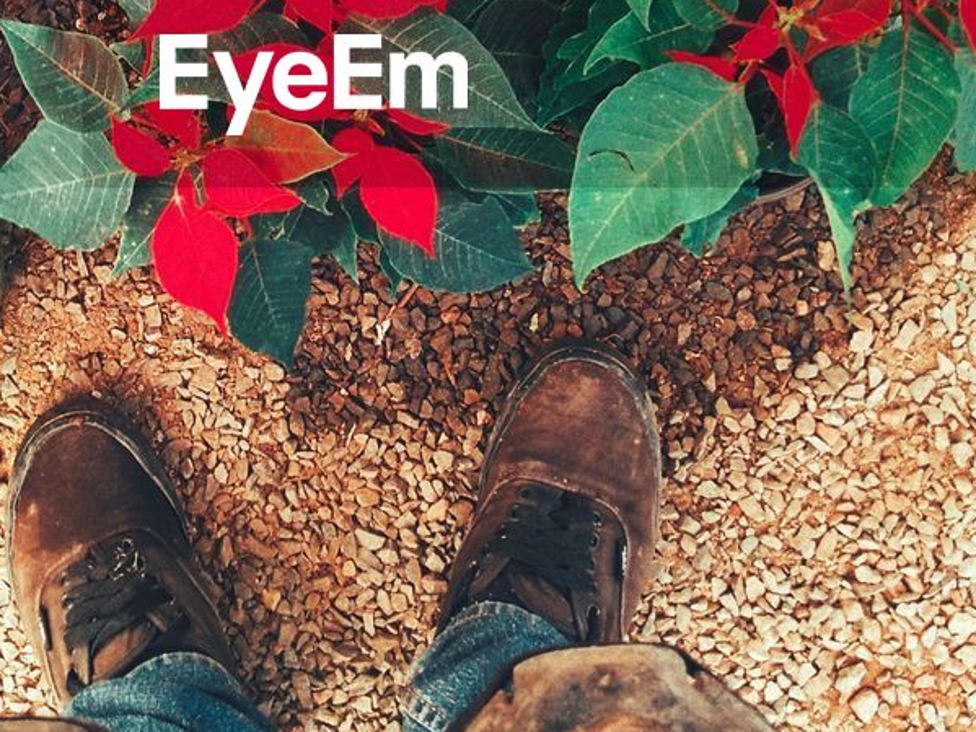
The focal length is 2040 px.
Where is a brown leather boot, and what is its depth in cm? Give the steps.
Pixel: (103, 553)
Opposite edges: (57, 408), (137, 665)
Span in the image = sqrt((137 - 57)^2 + (665 - 408)^2) = 269 px
True span ≈ 21.0 cm
Distance = focal length * true span / span in the image = 2040 * 21.0 / 269 = 159.3 cm
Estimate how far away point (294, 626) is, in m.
1.640
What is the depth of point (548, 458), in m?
1.570
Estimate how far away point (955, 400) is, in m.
1.619
